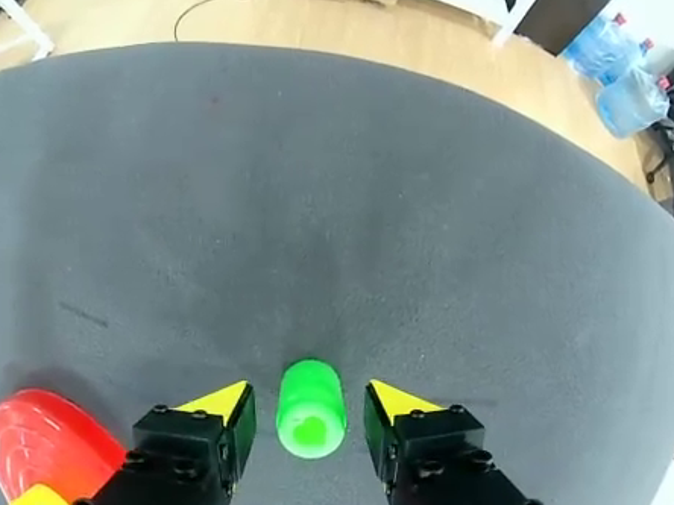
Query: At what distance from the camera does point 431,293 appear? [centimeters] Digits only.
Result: 15.6
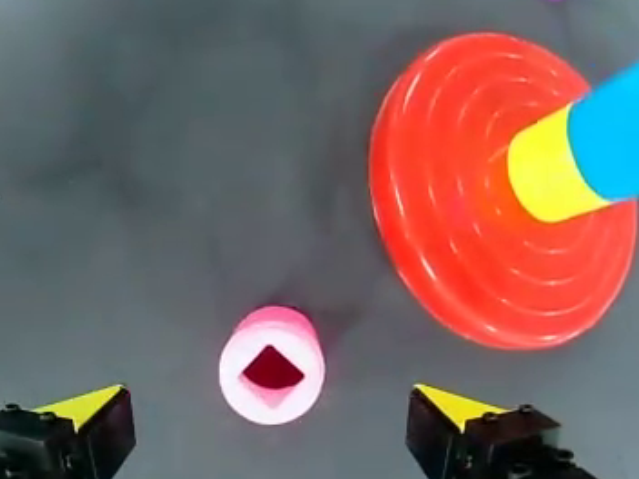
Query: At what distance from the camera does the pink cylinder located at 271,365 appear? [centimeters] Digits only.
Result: 12.0
